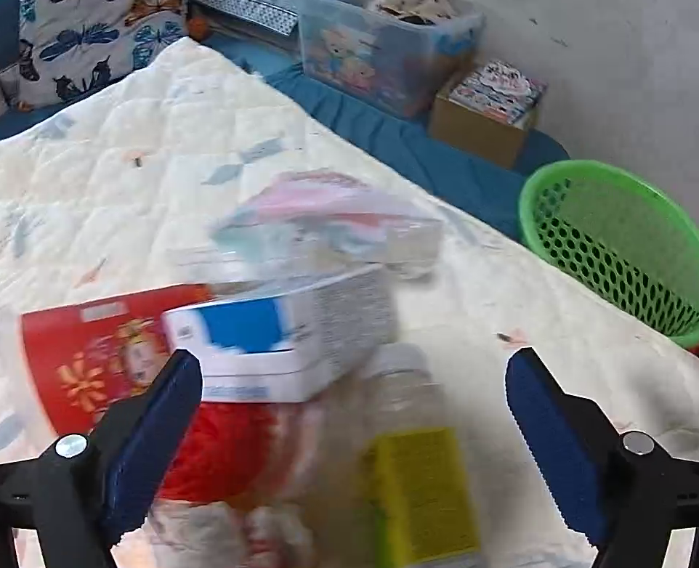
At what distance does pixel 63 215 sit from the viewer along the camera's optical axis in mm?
319

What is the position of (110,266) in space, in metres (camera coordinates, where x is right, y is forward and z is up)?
(-0.174, 0.294, 0.009)

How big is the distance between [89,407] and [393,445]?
0.137 metres

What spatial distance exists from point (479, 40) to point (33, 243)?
108.9 centimetres

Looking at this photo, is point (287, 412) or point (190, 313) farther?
point (287, 412)

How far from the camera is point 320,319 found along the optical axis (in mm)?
174

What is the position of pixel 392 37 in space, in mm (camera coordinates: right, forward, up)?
(94, 855, 527)

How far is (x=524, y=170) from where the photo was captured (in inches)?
35.75

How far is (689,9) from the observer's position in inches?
23.25

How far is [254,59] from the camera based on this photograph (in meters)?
1.162

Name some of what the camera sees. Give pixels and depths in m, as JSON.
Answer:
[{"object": "white-and-blue carton", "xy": [277, 335], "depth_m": 0.156}, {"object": "yellow label", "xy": [429, 519], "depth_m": 0.163}, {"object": "crumpled wrapper", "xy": [235, 473], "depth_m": 0.172}, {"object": "plastic bag", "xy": [330, 221], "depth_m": 0.222}, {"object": "red packet", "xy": [83, 365], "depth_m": 0.175}]

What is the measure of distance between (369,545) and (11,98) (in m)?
1.491

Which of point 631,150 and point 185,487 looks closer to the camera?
point 185,487

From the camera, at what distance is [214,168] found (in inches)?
14.46

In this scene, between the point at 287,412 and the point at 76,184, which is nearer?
the point at 287,412

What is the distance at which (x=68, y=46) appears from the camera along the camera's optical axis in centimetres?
99.8

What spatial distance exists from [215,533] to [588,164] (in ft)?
1.754

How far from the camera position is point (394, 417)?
0.198 metres
